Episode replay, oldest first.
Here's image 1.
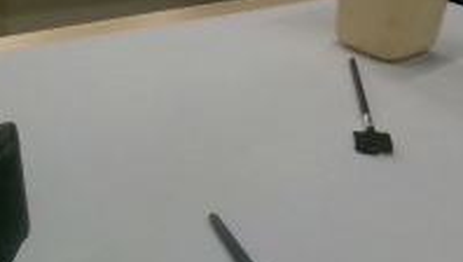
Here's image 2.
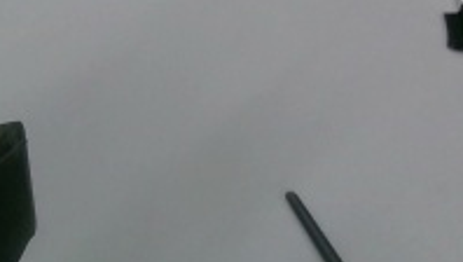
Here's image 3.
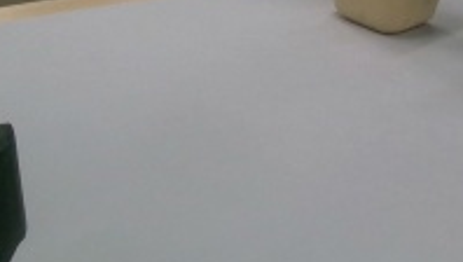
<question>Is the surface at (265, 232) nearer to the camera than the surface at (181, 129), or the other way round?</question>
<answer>surface at (265, 232)</answer>
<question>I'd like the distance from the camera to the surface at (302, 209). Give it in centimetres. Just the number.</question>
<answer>26.8</answer>
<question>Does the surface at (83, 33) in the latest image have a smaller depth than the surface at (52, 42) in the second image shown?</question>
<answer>No</answer>
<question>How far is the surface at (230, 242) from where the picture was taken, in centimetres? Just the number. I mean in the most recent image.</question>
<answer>24.5</answer>
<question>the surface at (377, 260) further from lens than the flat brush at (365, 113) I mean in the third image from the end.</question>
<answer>No</answer>
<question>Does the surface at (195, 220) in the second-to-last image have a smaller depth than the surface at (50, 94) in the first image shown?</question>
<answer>Yes</answer>
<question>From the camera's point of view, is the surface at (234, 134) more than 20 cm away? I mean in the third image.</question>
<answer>Yes</answer>
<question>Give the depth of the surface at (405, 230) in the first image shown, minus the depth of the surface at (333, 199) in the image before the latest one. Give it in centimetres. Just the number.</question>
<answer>4.4</answer>
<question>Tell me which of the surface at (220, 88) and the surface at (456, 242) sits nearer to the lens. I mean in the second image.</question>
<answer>surface at (456, 242)</answer>
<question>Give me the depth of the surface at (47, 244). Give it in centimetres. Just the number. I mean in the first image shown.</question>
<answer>24.9</answer>
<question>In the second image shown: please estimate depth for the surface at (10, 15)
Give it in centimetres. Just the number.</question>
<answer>28.9</answer>
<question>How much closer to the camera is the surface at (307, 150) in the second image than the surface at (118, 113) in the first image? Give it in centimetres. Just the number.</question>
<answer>12.1</answer>
